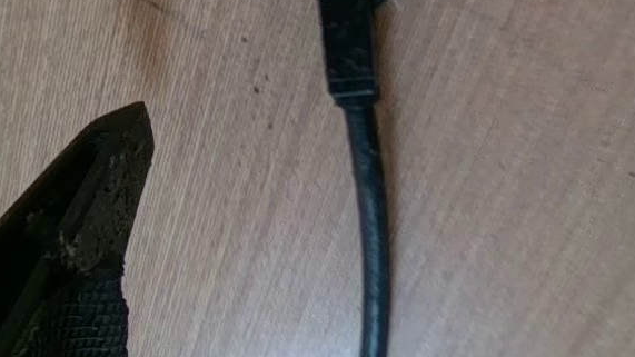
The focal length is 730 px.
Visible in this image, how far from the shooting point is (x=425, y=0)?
0.119 m

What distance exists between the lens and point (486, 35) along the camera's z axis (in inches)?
4.74

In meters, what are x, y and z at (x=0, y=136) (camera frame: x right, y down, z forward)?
(-0.060, -0.008, 0.141)

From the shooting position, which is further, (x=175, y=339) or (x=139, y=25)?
(x=175, y=339)

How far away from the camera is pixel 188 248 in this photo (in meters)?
0.149

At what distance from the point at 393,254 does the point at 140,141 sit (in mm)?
57

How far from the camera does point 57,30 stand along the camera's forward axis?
0.129 metres

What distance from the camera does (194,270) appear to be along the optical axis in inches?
5.96

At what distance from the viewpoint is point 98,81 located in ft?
0.436

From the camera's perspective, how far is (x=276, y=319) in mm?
156

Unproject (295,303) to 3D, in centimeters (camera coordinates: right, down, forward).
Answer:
(-0.4, 2.6, 15.3)

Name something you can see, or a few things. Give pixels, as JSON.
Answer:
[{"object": "ethernet cable", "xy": [368, 231]}]

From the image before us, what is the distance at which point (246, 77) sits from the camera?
0.425 ft

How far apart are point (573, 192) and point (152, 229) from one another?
0.270 feet

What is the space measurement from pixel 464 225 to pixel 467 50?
1.40 inches

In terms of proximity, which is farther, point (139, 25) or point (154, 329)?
point (154, 329)

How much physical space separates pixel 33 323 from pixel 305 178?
0.069 m
